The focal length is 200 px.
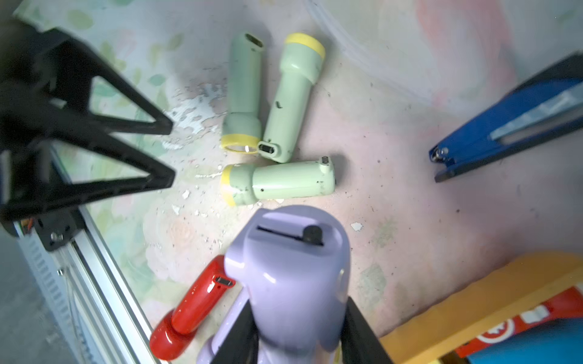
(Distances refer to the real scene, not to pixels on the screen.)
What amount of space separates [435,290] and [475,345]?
4.9 centimetres

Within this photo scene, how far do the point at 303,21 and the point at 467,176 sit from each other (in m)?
0.255

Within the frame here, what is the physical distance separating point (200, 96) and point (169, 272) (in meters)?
0.229

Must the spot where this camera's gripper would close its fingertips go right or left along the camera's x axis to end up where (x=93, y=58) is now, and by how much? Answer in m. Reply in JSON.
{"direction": "left", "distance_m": 0.119}

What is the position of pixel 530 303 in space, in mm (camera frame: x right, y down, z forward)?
(173, 79, 149)

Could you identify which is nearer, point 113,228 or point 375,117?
point 375,117

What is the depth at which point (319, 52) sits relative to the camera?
215 millimetres

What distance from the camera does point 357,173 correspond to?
0.793 feet

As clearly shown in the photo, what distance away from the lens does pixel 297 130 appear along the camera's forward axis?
0.231 m

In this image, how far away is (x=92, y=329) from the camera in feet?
0.978

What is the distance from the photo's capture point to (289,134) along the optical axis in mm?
224

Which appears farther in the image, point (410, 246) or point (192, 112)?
point (192, 112)

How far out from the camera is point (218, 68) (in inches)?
10.78

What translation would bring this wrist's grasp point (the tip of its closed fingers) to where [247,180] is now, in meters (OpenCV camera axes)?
(-0.051, -0.059, 0.125)

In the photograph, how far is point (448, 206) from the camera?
8.86 inches

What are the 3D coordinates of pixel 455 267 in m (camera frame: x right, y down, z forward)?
(0.175, 0.080, 0.223)

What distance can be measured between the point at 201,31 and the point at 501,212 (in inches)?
16.39

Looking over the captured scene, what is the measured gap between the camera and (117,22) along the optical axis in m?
0.301

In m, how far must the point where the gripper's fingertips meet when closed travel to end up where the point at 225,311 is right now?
0.220

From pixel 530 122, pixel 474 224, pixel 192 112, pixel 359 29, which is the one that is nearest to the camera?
pixel 530 122

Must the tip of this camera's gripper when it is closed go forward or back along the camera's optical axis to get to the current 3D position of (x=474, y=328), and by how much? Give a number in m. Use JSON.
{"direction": "forward", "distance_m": 0.059}

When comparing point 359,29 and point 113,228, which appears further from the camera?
point 113,228

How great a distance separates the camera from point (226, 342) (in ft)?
0.223

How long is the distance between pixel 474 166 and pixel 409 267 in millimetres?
117

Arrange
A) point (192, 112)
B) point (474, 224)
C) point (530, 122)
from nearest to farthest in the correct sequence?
1. point (530, 122)
2. point (474, 224)
3. point (192, 112)

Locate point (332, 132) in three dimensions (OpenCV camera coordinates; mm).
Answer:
(47, -63, 247)

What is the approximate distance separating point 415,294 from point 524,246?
11.9 centimetres
